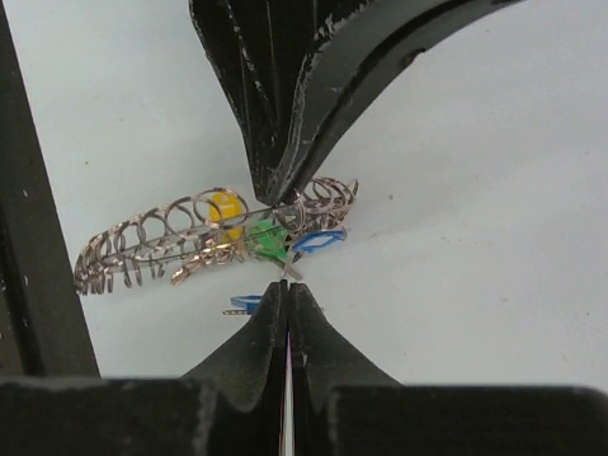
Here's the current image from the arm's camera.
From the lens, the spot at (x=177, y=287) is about 0.35m away.
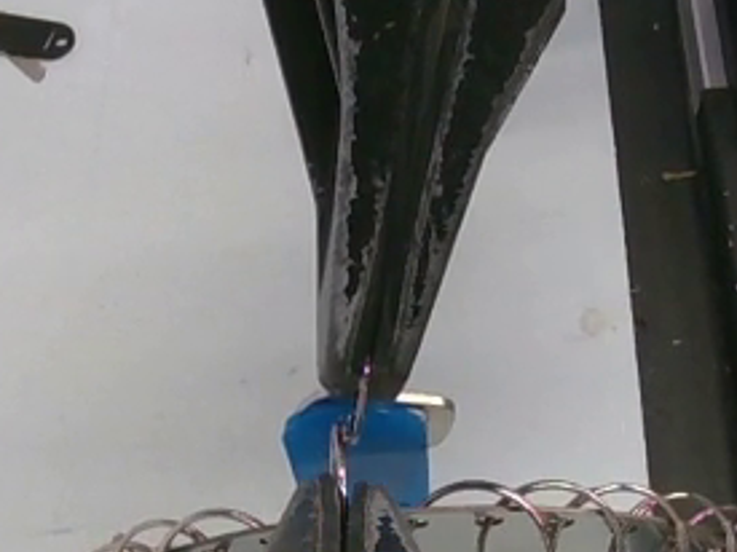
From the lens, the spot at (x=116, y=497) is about 0.39m away.
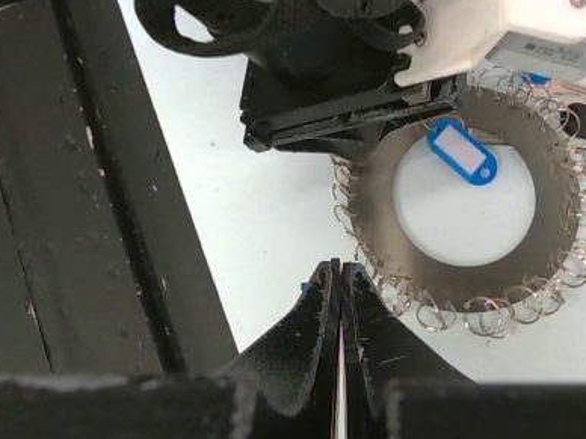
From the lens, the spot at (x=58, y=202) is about 0.36m away.
